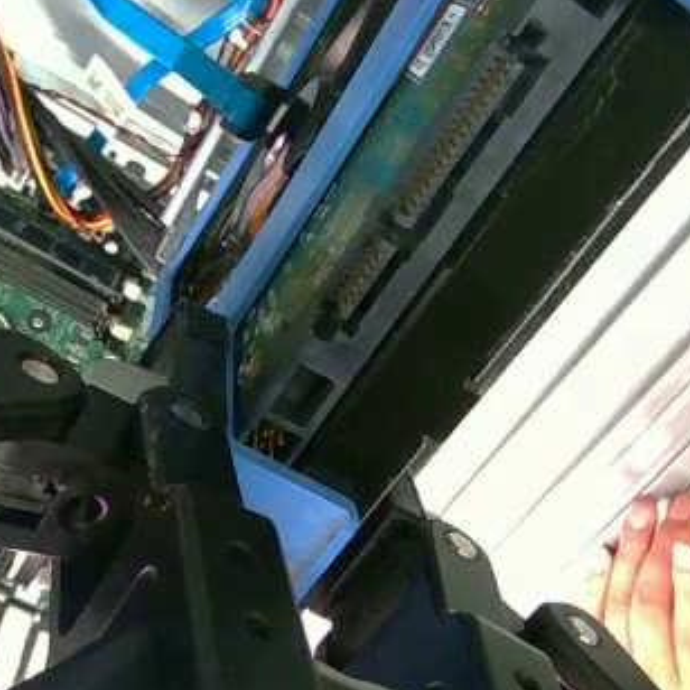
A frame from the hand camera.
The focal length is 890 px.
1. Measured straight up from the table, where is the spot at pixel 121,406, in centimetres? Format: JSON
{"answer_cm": 30.0}
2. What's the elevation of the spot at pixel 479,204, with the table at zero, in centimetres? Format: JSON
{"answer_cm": 29.7}
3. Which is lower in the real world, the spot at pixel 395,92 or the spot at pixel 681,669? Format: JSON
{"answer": "spot at pixel 681,669"}
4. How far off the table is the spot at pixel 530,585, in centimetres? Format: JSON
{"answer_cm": 0.0}
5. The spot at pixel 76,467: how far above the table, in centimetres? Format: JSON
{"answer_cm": 31.1}
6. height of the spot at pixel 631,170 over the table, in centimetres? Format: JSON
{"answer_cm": 30.2}
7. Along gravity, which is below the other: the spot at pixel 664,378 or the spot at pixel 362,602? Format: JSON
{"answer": "spot at pixel 664,378"}
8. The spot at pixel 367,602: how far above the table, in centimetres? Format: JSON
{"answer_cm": 30.3}
